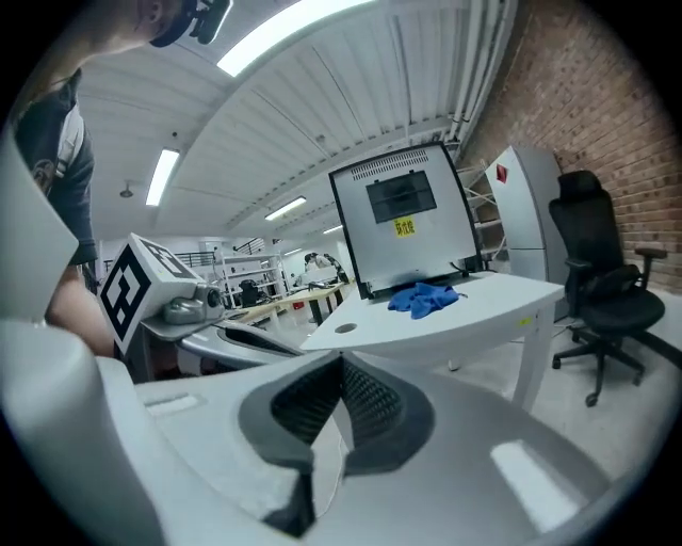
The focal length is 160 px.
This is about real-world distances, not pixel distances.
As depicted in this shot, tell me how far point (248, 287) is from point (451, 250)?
3904 millimetres

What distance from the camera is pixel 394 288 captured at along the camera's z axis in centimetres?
58.2

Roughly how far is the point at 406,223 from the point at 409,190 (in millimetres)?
110

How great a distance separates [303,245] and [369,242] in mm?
4881

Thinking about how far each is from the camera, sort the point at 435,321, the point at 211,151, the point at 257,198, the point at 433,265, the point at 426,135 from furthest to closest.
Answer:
the point at 257,198
the point at 426,135
the point at 211,151
the point at 433,265
the point at 435,321

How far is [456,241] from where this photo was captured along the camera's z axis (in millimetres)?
442

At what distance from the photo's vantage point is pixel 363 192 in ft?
1.63

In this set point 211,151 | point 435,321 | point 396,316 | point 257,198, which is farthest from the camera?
point 257,198

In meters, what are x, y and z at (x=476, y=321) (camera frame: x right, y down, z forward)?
(0.235, 0.086, 0.230)

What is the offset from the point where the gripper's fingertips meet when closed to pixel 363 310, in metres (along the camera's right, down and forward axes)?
(0.071, 0.066, 0.384)

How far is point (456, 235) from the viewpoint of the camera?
0.44m

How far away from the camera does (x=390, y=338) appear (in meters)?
0.28

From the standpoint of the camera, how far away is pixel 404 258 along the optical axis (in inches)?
19.25

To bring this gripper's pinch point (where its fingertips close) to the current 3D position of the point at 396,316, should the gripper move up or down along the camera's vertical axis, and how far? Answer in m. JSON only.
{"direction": "down", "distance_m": 0.054}

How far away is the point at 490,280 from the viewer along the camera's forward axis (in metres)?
0.39

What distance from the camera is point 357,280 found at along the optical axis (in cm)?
53.4

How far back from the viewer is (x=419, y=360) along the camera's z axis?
269 mm

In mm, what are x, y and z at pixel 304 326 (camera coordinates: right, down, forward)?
(-756, 1051, 2981)

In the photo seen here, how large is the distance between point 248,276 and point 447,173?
16.102ft

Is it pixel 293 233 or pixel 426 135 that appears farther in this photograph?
pixel 293 233

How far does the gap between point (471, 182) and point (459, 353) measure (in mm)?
3555

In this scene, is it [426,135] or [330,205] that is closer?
[426,135]

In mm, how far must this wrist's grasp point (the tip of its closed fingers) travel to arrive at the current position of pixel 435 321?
267

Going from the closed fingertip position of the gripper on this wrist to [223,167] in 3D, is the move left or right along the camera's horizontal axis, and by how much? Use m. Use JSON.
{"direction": "left", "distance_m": 1.879}

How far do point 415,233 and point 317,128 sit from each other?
241.5 centimetres

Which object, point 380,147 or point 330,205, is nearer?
point 380,147

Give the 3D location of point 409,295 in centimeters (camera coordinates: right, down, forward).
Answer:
(18.7, 6.6, 43.3)
